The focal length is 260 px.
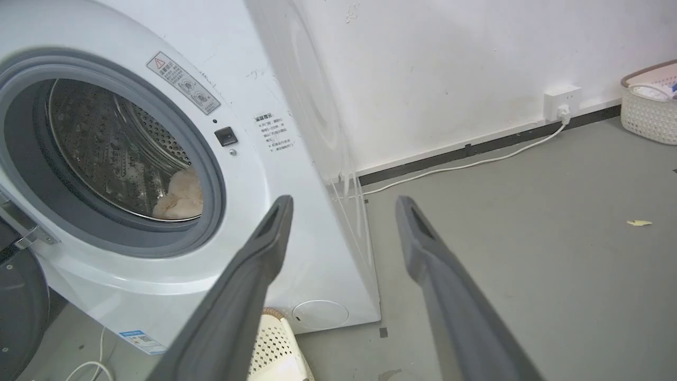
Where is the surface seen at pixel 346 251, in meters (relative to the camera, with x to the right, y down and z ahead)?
(0.017, 0.103, 0.415)

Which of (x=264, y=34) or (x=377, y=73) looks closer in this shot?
(x=264, y=34)

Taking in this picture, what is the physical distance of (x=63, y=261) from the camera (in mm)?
462

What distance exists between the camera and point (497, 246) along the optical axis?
0.613 meters

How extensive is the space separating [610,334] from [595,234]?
0.234 meters

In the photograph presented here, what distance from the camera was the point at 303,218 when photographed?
14.78 inches

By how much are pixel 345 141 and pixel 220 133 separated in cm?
49.5

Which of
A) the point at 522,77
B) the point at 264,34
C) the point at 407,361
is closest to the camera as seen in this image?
the point at 264,34

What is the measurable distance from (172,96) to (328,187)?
221 millimetres

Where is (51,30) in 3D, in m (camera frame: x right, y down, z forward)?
(-0.310, -0.171, 0.262)

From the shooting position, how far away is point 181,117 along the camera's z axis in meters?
0.318

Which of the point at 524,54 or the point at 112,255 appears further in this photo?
the point at 524,54

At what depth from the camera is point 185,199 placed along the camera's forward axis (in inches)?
22.54

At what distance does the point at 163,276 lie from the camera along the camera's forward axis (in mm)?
488

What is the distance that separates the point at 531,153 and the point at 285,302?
86.8cm

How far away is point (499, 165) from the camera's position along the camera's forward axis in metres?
0.828

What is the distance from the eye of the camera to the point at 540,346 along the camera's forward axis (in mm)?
435

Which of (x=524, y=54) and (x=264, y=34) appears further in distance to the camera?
(x=524, y=54)

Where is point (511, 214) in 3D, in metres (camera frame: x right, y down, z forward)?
(0.464, 0.070, 0.671)

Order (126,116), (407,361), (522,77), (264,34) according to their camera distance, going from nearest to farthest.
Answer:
(264,34) < (407,361) < (126,116) < (522,77)

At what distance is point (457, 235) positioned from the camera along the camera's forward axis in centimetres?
67.8

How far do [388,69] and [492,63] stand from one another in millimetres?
305

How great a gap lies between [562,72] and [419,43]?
0.461 metres
